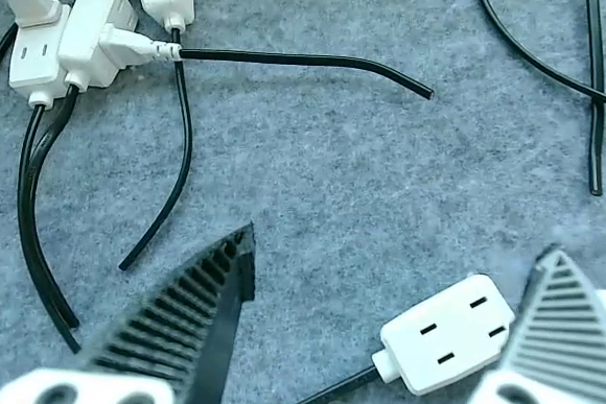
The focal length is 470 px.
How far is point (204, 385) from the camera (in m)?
0.084
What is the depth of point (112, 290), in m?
0.223
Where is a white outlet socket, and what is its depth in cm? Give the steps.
Location: (449, 333)
Edge pixels: (380, 374), (507, 303)
Apparent span = √((507 − 380)² + (374 − 303)²) = 145 px
Physical span ≈ 5.6 cm
Depth = focal length × physical span ÷ apparent span = 470 × 5.6 ÷ 145 = 18.2 cm
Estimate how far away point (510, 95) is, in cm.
22.4
